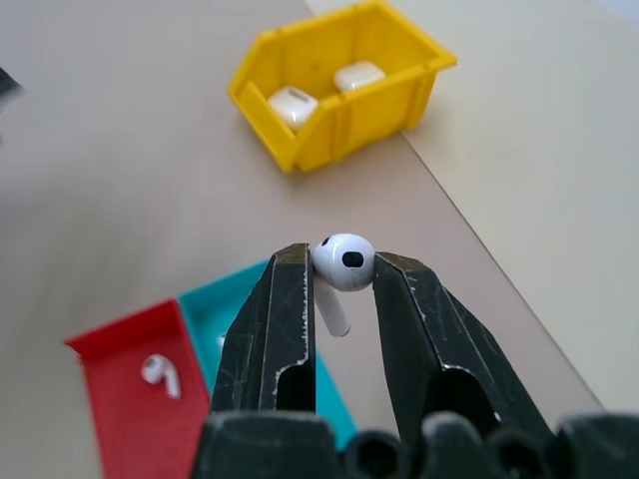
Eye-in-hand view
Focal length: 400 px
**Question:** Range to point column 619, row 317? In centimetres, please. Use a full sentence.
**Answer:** The range from the camera to point column 619, row 317 is 29.6 cm.

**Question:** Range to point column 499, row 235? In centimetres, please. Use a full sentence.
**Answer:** The range from the camera to point column 499, row 235 is 33.4 cm.

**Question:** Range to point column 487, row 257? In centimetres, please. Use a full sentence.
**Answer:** The range from the camera to point column 487, row 257 is 32.1 cm.

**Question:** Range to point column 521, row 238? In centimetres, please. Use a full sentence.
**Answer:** The range from the camera to point column 521, row 238 is 33.3 cm.

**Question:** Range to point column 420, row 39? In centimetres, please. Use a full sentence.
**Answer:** The range from the camera to point column 420, row 39 is 35.4 cm.

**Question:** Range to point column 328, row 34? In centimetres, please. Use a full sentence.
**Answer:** The range from the camera to point column 328, row 34 is 37.5 cm.

